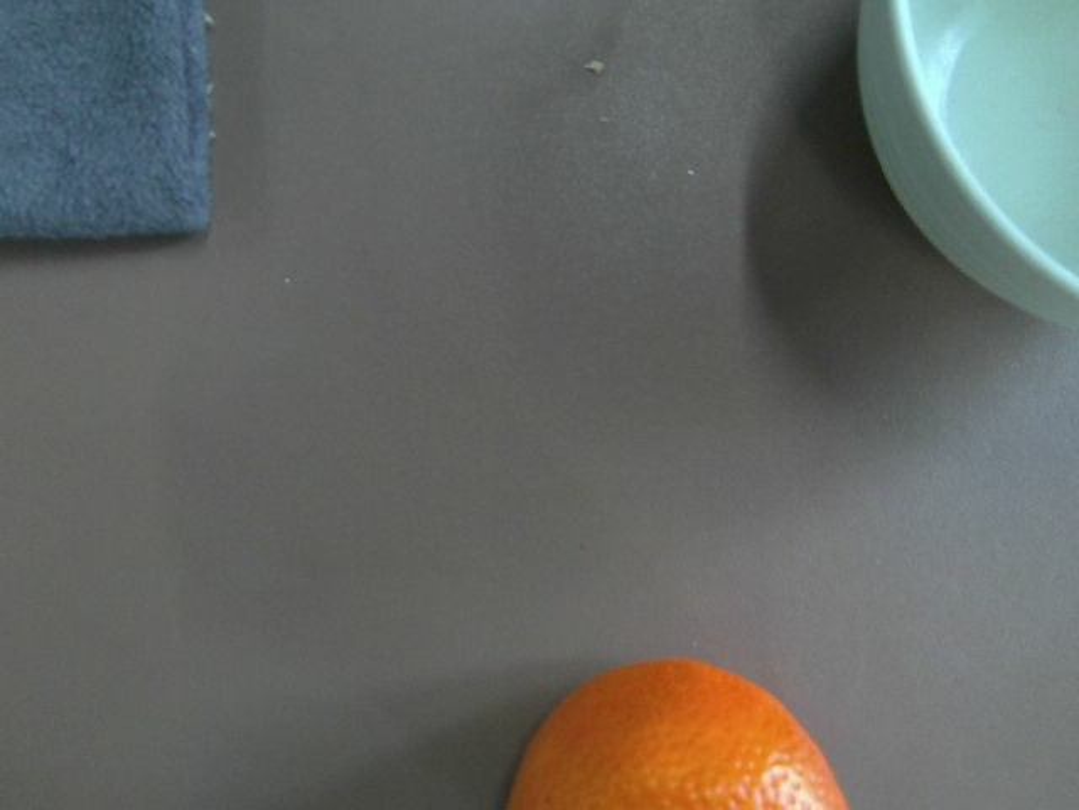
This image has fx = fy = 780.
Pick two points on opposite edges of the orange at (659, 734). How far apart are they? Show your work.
Actual size ~ 5.6 cm
Endpoints: (536, 734), (808, 734)
Size in pixels = 808 - 536 = 272 px
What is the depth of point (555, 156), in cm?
19.5
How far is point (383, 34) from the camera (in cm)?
19.5
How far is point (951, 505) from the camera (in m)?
0.19
